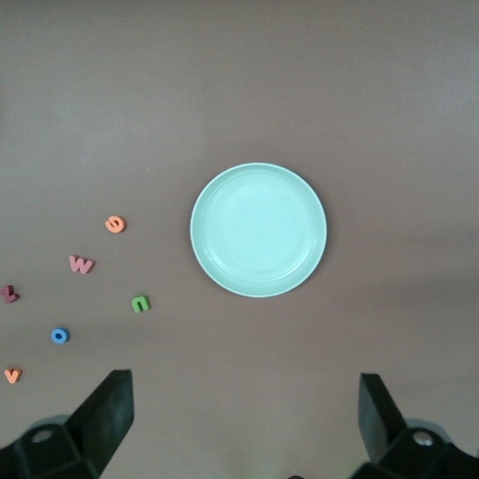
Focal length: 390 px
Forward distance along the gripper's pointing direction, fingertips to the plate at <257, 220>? 16.6 inches
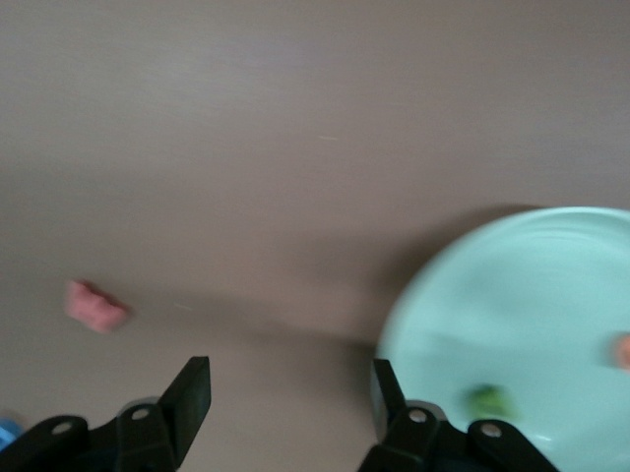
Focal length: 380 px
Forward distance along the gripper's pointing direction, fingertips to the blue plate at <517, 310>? 2.4 inches
